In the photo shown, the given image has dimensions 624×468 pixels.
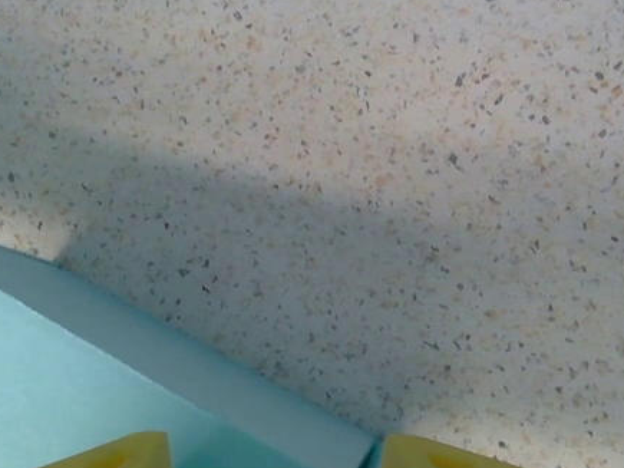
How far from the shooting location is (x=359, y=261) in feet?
0.68

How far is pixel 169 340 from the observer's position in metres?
0.18

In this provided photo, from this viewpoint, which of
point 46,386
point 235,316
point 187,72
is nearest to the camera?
point 46,386

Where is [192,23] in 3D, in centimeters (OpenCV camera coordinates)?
(-5.3, -9.3, 24.7)

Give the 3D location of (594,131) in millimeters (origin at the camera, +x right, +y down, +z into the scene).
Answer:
(99, -36, 206)

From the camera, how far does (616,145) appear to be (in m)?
0.20

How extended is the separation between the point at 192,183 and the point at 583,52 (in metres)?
0.15

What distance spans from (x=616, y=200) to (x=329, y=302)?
104 millimetres

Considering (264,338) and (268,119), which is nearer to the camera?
(264,338)

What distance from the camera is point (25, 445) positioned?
0.336 ft

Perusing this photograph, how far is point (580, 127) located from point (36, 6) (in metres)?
0.25

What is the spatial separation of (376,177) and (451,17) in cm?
7.1

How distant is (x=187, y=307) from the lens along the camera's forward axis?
0.703 feet

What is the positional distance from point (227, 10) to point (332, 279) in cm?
12.8

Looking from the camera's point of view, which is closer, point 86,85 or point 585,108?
point 585,108

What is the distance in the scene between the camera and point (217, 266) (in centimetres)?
21.6

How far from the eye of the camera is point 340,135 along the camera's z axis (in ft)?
0.73

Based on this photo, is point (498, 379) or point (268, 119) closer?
point (498, 379)

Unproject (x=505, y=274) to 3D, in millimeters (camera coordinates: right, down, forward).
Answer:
(66, 14, 198)

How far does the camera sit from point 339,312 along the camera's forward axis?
20.4 cm

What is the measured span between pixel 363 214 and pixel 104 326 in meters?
0.11

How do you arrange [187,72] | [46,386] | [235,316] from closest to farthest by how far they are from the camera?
[46,386], [235,316], [187,72]

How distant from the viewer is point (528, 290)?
0.20 meters
